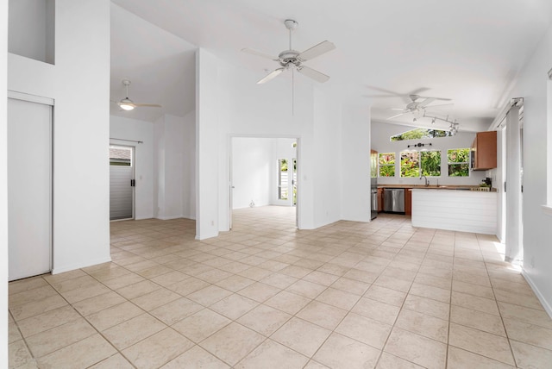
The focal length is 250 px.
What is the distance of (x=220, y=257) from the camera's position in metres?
3.77

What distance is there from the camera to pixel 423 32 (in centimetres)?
323

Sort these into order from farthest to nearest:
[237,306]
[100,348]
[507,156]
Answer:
1. [507,156]
2. [237,306]
3. [100,348]

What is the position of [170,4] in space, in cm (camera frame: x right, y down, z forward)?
(-148, -251, 353)

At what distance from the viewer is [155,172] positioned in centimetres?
770

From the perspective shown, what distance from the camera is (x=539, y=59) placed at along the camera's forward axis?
2.81 metres

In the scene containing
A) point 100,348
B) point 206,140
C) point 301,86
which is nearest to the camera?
point 100,348

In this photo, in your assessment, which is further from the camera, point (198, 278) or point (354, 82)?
point (354, 82)

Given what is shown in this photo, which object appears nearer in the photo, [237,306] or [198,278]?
[237,306]

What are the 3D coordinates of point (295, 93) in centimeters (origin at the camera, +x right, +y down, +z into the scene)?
(45, -211, 586)

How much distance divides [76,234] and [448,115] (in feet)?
28.1

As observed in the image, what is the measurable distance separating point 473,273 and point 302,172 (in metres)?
3.59

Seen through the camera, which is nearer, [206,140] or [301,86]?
[206,140]

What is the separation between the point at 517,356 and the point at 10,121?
16.5 ft

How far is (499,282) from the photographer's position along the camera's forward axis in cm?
291

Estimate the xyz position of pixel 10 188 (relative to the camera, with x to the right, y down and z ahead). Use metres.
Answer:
(-2.95, 0.04, 2.81)

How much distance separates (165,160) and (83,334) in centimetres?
607

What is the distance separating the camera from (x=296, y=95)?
19.3 feet

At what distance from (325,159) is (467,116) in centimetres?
414

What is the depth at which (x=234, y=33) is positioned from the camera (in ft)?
13.3

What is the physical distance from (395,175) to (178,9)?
8.54m

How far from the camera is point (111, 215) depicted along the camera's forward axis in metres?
7.08

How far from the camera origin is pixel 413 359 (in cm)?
163
